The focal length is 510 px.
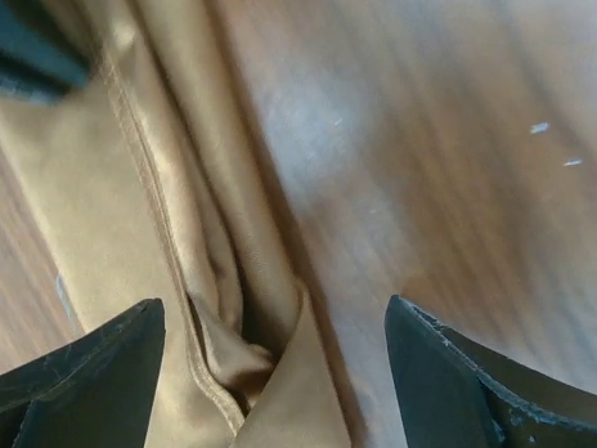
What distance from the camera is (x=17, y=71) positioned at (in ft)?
0.468

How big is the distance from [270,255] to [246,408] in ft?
0.172

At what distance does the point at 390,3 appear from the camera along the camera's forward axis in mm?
134

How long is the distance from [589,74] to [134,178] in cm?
13.2

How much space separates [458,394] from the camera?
9.0cm

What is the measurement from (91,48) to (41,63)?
0.021 metres

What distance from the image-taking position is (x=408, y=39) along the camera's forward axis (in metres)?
0.134

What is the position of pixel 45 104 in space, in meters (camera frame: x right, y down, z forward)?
(-0.087, -0.041, 0.172)

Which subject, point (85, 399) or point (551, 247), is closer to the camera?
point (85, 399)

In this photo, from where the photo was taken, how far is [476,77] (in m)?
0.131

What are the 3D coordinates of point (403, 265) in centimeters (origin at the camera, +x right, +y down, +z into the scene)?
(3.1, 1.3, 15.2)

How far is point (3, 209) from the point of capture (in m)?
0.207

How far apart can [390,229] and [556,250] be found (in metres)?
0.044

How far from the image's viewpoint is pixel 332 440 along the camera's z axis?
16.6cm

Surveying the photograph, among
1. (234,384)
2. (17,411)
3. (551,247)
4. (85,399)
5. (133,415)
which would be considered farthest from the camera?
(234,384)

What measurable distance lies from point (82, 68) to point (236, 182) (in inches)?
2.31

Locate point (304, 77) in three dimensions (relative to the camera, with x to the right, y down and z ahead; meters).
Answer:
(0.002, -0.042, 0.147)

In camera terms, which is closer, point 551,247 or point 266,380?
point 551,247

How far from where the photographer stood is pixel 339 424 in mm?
167

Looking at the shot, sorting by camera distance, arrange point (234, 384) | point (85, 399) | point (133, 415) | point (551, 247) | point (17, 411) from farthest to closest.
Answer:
point (234, 384) → point (551, 247) → point (133, 415) → point (85, 399) → point (17, 411)

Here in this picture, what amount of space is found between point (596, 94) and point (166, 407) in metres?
0.167

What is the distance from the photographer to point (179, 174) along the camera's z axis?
154mm

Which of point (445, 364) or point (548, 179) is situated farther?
point (548, 179)
